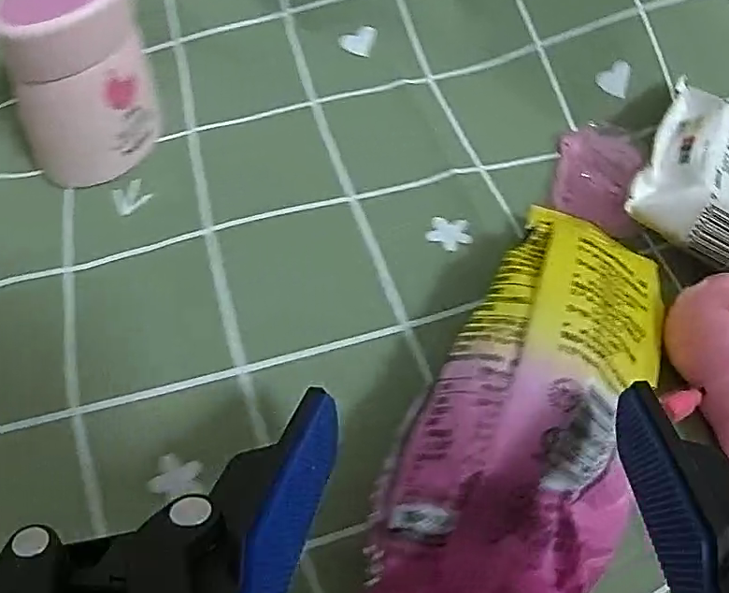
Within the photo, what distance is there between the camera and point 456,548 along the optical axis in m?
0.101

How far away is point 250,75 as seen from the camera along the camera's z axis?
0.657 feet

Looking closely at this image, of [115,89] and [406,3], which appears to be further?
[406,3]

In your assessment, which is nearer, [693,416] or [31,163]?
[693,416]

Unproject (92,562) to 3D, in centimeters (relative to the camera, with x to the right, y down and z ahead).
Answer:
(-4.4, 4.0, 7.5)

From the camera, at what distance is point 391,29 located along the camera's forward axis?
21.0 cm

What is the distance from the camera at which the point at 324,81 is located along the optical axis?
202mm

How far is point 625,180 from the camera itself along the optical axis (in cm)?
18.1

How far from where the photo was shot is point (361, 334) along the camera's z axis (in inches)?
6.02

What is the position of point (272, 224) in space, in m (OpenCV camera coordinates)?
(-0.028, -0.021, 0.170)

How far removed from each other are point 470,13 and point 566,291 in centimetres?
13.8

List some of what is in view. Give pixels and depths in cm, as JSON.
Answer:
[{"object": "green checked cloth", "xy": [153, 318], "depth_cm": 15.1}, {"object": "pink lidded jar", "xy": [78, 75], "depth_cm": 14.4}]

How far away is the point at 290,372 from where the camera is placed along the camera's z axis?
0.146 metres

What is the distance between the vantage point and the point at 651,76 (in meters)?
0.192

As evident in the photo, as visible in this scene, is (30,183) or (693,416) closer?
(693,416)

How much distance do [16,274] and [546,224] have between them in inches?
6.21

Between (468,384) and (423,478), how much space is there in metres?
0.022

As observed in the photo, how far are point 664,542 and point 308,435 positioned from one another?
2.52 inches
